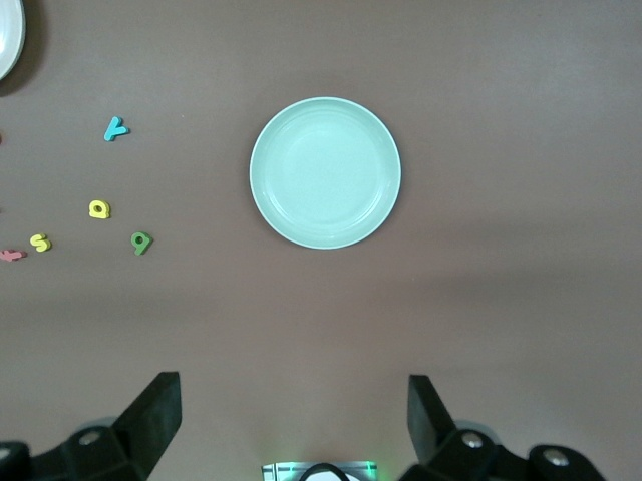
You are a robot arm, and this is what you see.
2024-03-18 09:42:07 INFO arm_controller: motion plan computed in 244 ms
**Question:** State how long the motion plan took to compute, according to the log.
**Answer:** 244 ms

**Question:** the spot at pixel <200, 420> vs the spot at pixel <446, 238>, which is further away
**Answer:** The spot at pixel <200, 420> lies farther out.

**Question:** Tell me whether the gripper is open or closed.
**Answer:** The gripper is open, with its two fingers far apart.

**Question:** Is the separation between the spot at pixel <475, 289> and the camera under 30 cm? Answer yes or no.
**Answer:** no

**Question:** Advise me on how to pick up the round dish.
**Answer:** Grip it gently by the rim and keep it level as you lift.

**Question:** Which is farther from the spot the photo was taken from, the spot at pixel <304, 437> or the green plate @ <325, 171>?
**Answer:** The farther one is the spot at pixel <304, 437>.

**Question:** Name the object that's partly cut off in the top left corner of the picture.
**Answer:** a white plate

